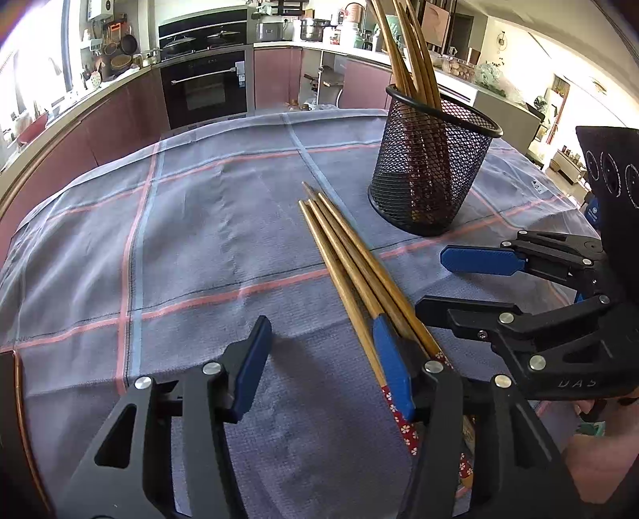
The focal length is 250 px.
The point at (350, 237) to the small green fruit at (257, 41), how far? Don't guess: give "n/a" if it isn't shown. n/a
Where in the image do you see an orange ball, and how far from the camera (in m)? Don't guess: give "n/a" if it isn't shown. n/a
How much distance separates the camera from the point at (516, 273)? 0.16 m
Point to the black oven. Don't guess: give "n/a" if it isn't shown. (208, 88)
